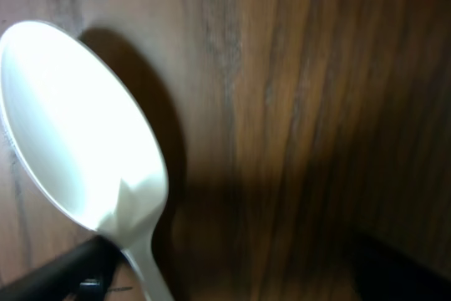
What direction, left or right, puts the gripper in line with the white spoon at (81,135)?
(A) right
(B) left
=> (B)
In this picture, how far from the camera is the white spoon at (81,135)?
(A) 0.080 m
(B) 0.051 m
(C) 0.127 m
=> (A)
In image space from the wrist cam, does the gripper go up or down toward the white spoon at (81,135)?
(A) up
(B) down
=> (A)
